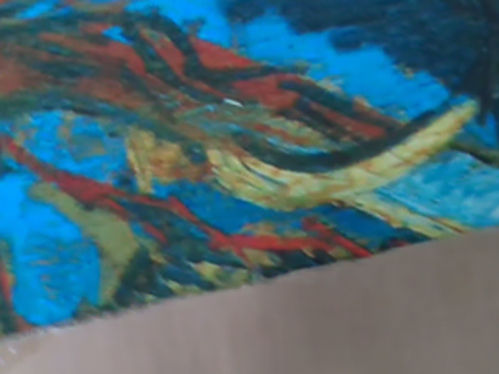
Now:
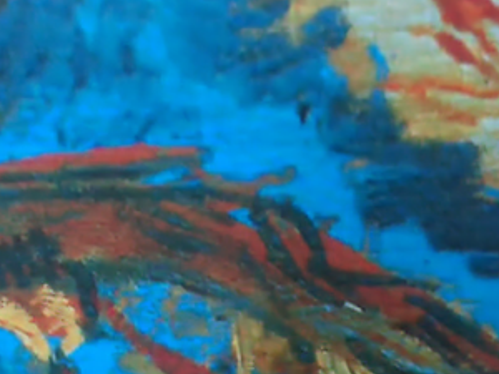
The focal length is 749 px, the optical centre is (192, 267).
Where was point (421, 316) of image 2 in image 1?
[296, 99]
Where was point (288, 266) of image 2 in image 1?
[166, 74]
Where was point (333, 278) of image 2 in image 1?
[209, 78]
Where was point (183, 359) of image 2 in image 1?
[87, 181]
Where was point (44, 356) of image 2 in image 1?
out of view
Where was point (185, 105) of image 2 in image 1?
out of view
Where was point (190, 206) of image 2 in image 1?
[66, 33]
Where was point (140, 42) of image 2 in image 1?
out of view
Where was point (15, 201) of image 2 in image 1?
out of view
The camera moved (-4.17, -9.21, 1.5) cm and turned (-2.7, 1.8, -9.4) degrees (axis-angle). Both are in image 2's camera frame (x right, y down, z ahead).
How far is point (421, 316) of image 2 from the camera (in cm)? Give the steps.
Same point in image 1: (296, 99)
Lens distortion: small
Corrected for the turn = (296, 99) rotated by (2.7, -1.8, 9.4) degrees = (302, 80)
Parallax in y = 80 - 316 = -236 px
Pixels from centre = 80 - 267 = -187 px
Depth = (focal length * move down - pixels from centre * move ahead) / parallax = (749 * (-9.21) - (-187) * 1.5) / (-236) = (-6898.29 - (-280.5)) / (-236) = -6617.79 / (-236) = 28.0 cm
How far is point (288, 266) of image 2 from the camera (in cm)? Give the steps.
Same point in image 1: (166, 74)
Lens distortion: small
Corrected for the turn = (166, 74) rotated by (2.7, -1.8, 9.4) degrees = (177, 32)
Parallax in y = 32 - 266 = -234 px
Pixels from centre = 32 - 267 = -235 px
Depth = (focal length * move down - pixels from centre * move ahead) / parallax = (749 * (-9.21) - (-235) * 1.5) / (-234) = (-6898.29 - (-352.5)) / (-234) = -6545.79 / (-234) = 28.0 cm
